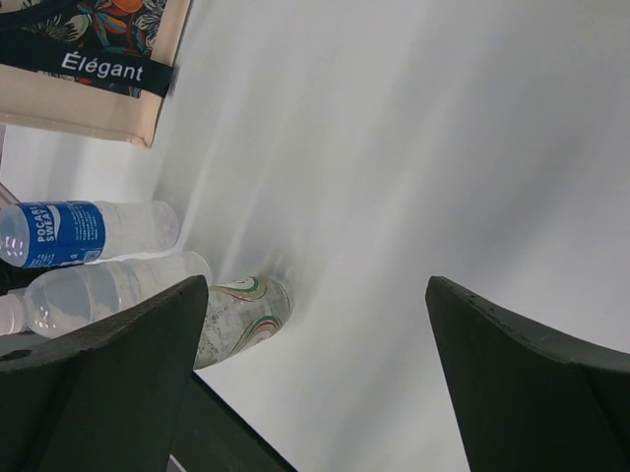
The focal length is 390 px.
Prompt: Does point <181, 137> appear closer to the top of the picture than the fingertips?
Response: yes

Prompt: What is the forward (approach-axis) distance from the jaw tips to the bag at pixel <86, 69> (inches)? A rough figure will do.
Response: 12 in

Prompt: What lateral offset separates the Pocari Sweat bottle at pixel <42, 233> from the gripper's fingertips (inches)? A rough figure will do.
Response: left by 10 in

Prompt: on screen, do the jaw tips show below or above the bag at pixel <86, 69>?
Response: below

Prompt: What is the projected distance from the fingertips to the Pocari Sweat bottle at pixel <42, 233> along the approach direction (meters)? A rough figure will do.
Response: 0.14 m

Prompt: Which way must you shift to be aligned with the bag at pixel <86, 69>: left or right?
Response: left

